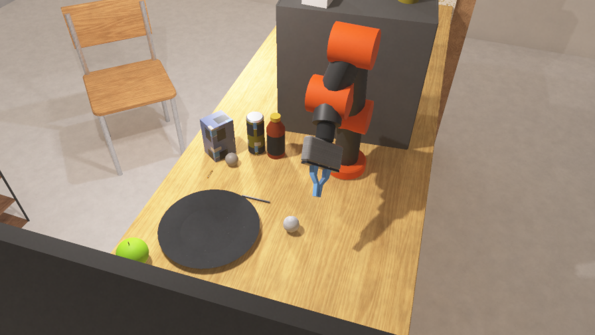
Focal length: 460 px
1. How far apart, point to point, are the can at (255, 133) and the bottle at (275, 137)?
0.06 metres
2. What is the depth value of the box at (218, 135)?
1.35 metres
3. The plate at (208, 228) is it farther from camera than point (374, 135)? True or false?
false
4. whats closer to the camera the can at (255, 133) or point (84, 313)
point (84, 313)
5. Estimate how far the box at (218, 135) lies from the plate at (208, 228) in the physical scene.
0.29 metres
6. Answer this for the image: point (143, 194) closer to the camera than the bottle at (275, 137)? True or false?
false
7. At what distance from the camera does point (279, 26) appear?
1.28 metres
